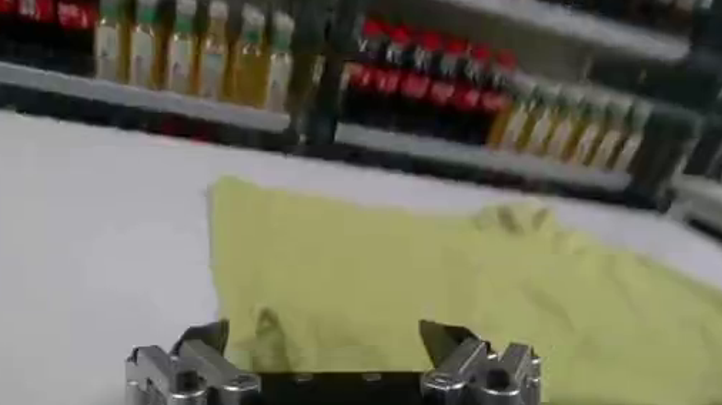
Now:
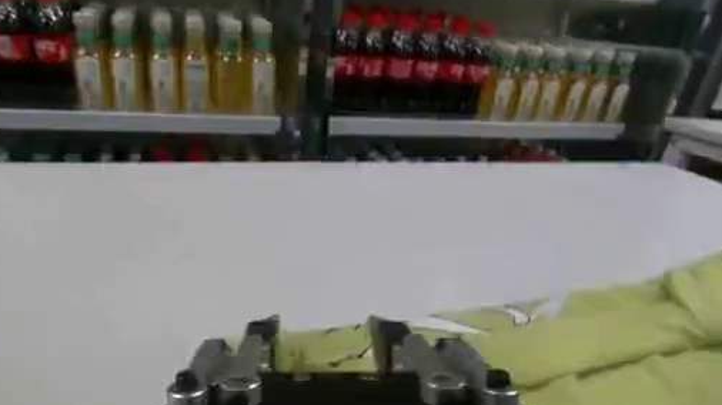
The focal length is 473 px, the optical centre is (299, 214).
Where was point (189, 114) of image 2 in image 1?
[200, 99]
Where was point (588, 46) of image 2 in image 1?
[606, 93]
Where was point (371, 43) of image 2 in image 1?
[391, 58]
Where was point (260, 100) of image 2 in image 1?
[272, 97]
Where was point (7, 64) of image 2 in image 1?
[29, 23]
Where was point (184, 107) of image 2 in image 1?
[197, 92]
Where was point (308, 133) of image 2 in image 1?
[315, 136]
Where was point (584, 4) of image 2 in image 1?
[607, 52]
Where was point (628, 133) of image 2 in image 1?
[635, 185]
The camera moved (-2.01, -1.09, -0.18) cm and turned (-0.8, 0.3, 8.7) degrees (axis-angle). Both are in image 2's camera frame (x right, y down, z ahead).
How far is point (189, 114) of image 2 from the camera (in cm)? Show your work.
In image 1: (200, 99)
Lens distortion: small
Without the rotation = (200, 99) rotated by (0.8, -0.3, -8.7) degrees = (180, 108)
Parallax in x = 180 - 189 = -9 px, too small to triangulate
Depth by eye ~ 102.4 cm
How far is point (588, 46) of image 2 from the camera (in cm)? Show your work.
In image 1: (606, 93)
Lens distortion: small
Without the rotation = (606, 93) rotated by (0.8, -0.3, -8.7) degrees = (582, 41)
Parallax in x = 582 - 588 = -6 px, too small to triangulate
Depth by eye ~ 130.3 cm
